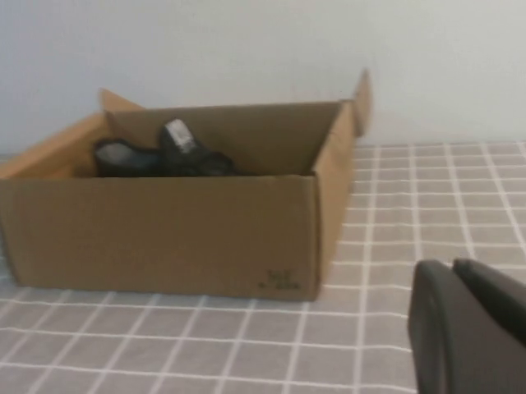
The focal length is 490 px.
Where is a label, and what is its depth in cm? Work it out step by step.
Position in the image: (182, 135)
Edge pixels: (172, 121), (190, 149)
Size in the image = √((190 − 172)² + (149 − 121)²) = 33 px
Actual size ≈ 3.3 cm
Distance = focal length × actual size ÷ size in the image = 490 × 3.3 ÷ 33 = 49.0 cm
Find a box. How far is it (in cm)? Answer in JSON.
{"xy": [256, 235], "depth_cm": 41.2}
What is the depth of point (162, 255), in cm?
44.7
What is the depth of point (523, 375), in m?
0.074
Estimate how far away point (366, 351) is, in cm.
37.3
